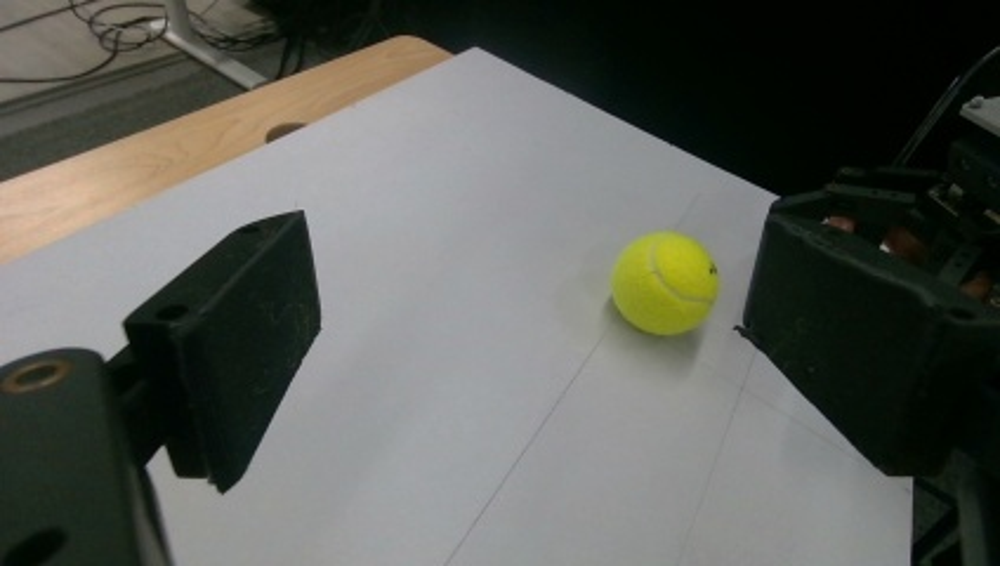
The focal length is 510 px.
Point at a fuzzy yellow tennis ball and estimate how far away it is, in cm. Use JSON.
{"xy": [663, 277], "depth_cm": 30.7}
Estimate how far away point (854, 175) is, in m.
0.33
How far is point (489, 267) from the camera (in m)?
0.36
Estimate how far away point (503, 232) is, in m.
0.39
